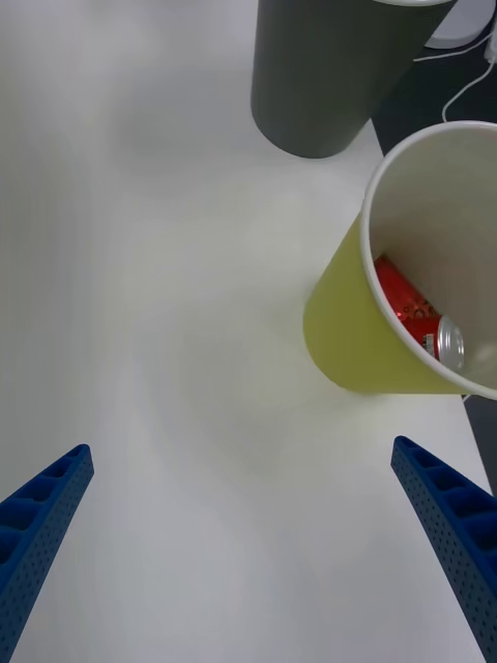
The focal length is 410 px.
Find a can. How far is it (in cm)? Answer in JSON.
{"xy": [442, 339], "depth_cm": 45.1}
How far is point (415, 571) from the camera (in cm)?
44.3
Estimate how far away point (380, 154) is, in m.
0.57
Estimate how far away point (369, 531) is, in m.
0.45
